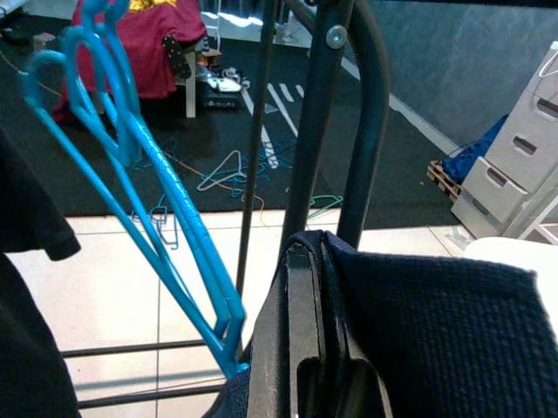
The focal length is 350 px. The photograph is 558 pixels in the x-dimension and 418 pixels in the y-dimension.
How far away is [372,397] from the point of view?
0.201 ft

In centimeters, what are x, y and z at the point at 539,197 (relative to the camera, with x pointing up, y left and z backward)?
(2.5, -85.8, -115.1)

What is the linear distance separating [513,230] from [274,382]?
1.430 metres

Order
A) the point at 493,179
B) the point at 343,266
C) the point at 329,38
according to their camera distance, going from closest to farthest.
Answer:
the point at 343,266 < the point at 329,38 < the point at 493,179

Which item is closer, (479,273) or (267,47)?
(479,273)

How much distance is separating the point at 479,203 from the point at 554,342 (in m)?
1.463

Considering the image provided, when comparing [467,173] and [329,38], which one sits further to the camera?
[467,173]

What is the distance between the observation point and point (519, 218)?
1.198 meters

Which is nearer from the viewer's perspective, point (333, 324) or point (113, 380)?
point (333, 324)

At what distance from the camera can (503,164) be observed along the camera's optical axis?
4.110ft

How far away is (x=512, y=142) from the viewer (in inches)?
48.21

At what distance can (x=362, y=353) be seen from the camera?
6.4 cm

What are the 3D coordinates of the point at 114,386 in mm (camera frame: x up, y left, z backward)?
(-415, 375, -802)

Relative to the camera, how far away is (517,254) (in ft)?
2.290

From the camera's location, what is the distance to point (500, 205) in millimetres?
1233

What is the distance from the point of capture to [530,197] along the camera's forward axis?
1156 mm

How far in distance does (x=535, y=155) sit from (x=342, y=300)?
4.489 feet

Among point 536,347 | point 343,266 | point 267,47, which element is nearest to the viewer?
point 536,347

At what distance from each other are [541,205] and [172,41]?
1.440m

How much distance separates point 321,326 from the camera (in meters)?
0.068

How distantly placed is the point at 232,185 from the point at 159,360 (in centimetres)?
70.8

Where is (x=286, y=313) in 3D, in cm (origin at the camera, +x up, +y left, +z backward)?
(-2.3, -0.2, -7.3)

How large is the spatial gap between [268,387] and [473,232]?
4.889 feet
